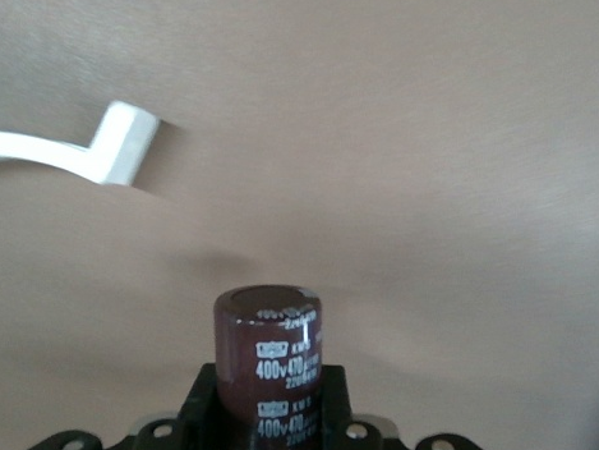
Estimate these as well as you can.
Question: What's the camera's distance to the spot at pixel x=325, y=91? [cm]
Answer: Around 16.9 centimeters.

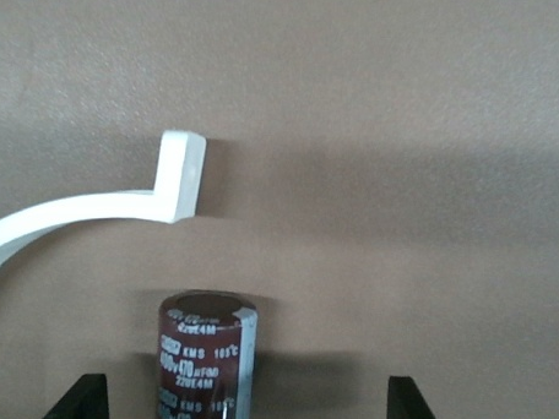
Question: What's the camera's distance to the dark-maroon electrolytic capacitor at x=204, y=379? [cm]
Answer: Around 13.4 centimeters.

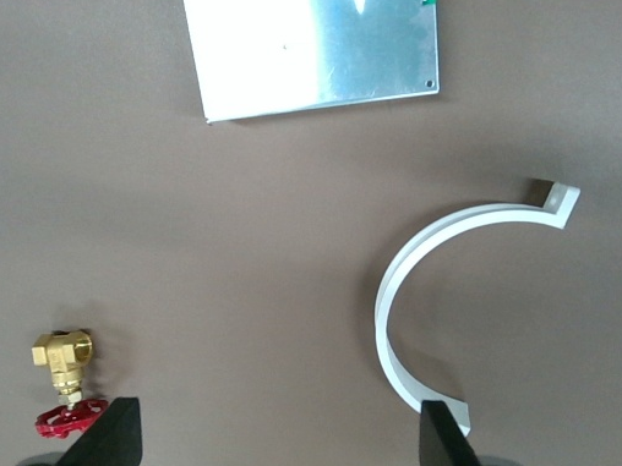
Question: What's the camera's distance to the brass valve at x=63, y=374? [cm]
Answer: Around 34.9 centimeters.

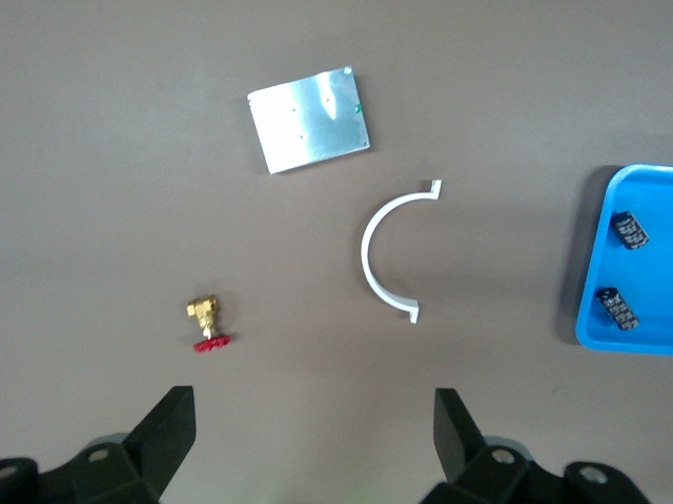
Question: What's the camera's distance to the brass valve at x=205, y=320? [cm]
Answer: Around 57.2 centimeters.

